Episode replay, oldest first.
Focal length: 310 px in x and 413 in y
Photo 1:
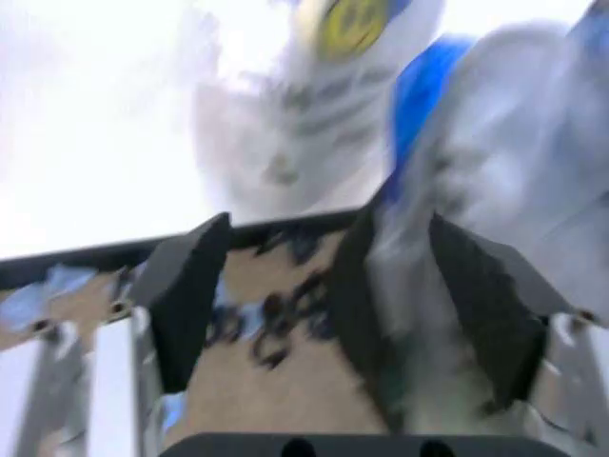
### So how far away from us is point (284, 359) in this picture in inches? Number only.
21.0

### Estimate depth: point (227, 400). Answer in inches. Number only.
19.0

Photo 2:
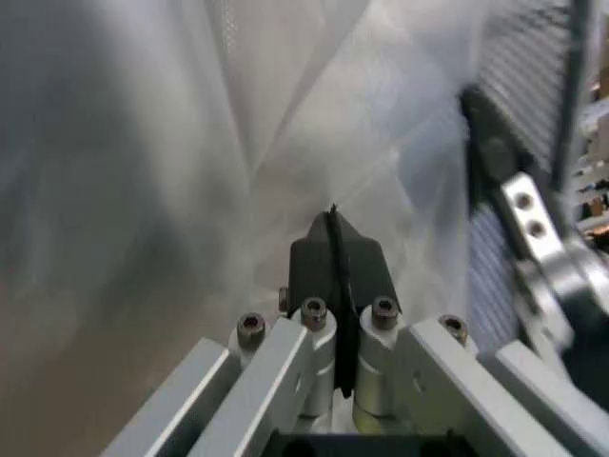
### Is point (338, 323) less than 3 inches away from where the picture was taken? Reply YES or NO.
NO

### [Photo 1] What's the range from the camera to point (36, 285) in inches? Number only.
19.0

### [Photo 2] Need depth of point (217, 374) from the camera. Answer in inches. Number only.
2.8

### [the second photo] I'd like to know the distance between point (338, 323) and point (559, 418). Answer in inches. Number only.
2.2

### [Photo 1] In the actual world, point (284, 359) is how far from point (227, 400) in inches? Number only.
4.2

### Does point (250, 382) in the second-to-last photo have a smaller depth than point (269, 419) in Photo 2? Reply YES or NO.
NO

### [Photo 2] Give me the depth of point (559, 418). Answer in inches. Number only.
2.3

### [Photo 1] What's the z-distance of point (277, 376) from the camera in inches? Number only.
20.3

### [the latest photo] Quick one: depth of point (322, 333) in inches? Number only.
3.5

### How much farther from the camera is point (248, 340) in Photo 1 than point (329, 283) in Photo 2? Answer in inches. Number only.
16.8

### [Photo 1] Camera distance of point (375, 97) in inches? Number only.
17.2

